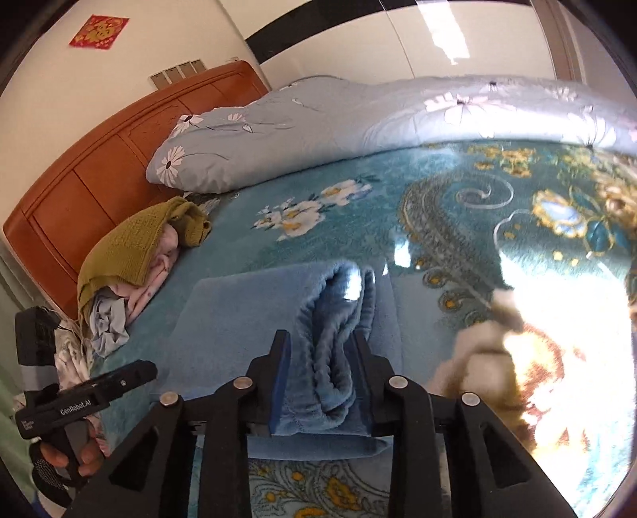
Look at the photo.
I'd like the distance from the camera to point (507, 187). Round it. 22 cm or so.
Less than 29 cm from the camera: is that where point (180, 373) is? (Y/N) Y.
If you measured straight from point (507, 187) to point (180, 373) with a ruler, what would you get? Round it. Roughly 41 cm.
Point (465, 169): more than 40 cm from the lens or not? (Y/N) N.
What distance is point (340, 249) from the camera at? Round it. I'd say 28 cm.
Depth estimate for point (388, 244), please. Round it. The camera is 25 cm from point (388, 244).
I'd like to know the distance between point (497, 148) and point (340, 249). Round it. 33 cm
